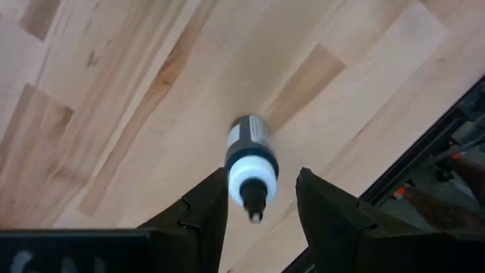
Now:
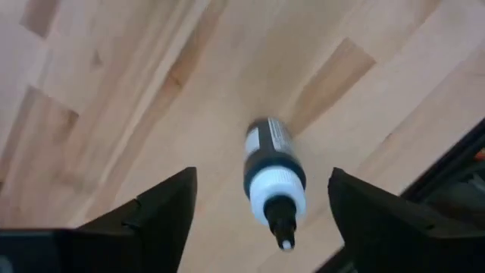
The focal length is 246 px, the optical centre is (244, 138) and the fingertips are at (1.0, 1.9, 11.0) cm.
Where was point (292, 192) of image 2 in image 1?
[265, 177]
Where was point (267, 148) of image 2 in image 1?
[245, 140]
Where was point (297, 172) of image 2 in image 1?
[271, 161]
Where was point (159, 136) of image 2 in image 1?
[149, 131]
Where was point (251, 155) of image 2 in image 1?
[231, 145]
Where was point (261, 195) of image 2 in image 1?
[238, 178]
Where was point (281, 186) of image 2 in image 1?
[256, 171]
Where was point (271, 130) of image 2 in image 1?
[251, 125]
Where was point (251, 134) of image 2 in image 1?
[233, 129]
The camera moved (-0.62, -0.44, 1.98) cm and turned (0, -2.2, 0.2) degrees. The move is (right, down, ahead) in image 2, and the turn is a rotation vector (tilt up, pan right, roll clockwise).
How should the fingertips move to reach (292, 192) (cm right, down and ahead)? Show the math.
In image 1: (265, 177)
Lens distortion: small, but the point shifts too little to triangulate reliably
Depth ≈ 11.4 cm
Right of the camera = (x − centre x) × depth / focal length = (292 − 244) × 11.4 / 246 = 2.2 cm
Down from the camera = (y − centre y) × depth / focal length = (192 − 138) × 11.4 / 246 = 2.5 cm
Offset = (right, down, depth) − fingertips = (2.2, 2.5, 11.4) − (1.0, 1.9, 11.0) = (1.2, 0.6, 0.4) cm
If I closed now, would that point be between the fingertips? yes
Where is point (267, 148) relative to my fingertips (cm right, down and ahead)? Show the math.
In image 1: (245, 140)
Lens distortion: small
Without the rotation = (245, 140) rotated by (0, 2.2, -0.2) degrees = (254, 140)
Parallax in x = 254 − 267 = -13 px
Pixels from centre = 254 − 244 = 10 px
Depth = (focal length × move right − pixels from centre × move ahead) / parallax = (246 × (-0.62) − 10 × 1.98) / (-13) = (-152.52 − 19.8) / (-13) = -172.32 / (-13) = 13.3 cm
Right of the camera = (x − centre x) × depth / focal length = (267 − 244) × 13.3 / 246 = 1.2 cm
Down from the camera = (y − centre y) × depth / focal length = (148 − 138) × 13.3 / 246 = 0.5 cm
Offset = (right, down, depth) − fingertips = (1.2, 0.5, 13.3) − (1.0, 1.9, 11.0) = (0.2, -1.4, 2.3) cm
If I closed now, would that point be between the fingertips? no
